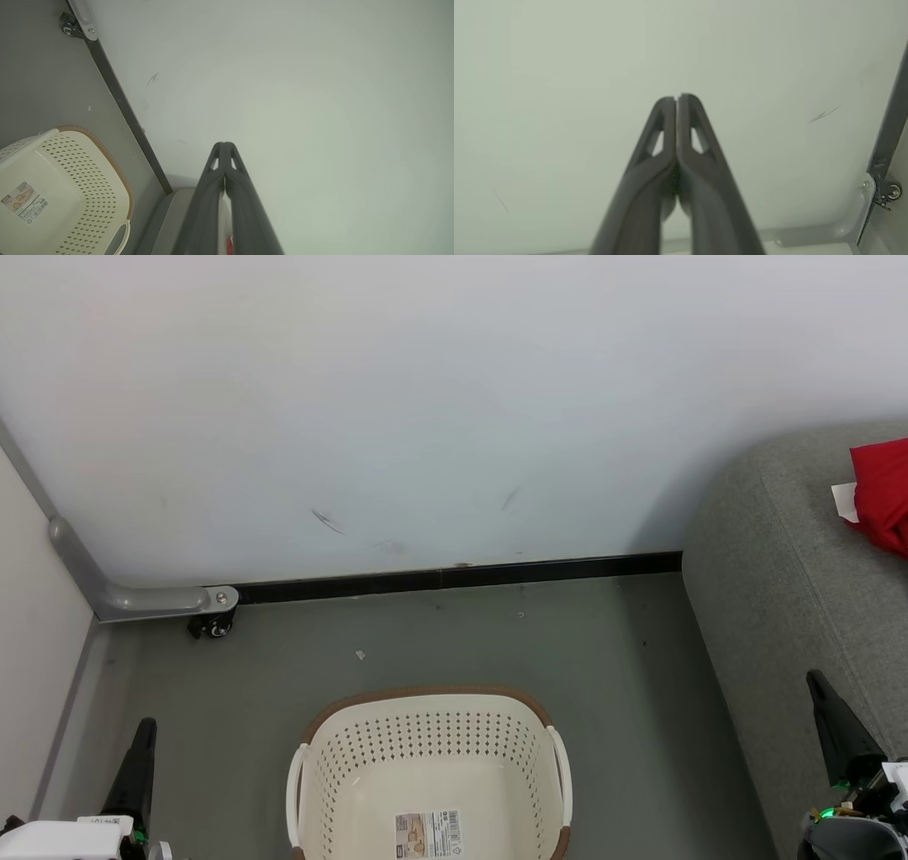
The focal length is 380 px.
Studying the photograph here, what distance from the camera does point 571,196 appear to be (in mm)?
801

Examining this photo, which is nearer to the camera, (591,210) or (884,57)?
(884,57)

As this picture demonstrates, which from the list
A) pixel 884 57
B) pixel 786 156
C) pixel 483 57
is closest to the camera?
pixel 483 57

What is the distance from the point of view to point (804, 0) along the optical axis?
57.0 centimetres

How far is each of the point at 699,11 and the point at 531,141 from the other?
38.9 centimetres

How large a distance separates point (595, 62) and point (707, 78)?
188 mm

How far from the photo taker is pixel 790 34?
0.607m

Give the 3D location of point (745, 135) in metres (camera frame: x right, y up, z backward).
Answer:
(0.123, -0.013, -0.743)

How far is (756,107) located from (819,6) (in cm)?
20.6

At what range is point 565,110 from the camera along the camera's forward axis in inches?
25.71

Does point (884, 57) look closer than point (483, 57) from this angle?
No

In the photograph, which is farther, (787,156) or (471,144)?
(787,156)

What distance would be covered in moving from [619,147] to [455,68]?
1.024ft

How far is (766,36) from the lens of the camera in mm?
605

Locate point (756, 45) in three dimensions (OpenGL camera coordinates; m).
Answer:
(0.121, 0.134, -0.612)

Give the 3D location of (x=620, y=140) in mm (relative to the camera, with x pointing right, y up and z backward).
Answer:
(-114, -24, -714)

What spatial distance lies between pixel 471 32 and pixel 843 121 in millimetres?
673

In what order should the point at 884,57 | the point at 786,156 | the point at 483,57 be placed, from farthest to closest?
the point at 786,156, the point at 884,57, the point at 483,57

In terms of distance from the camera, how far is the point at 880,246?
900 mm

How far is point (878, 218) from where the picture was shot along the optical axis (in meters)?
0.911

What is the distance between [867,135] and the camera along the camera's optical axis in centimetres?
78.1

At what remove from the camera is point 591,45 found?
0.578m

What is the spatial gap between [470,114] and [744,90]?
480mm
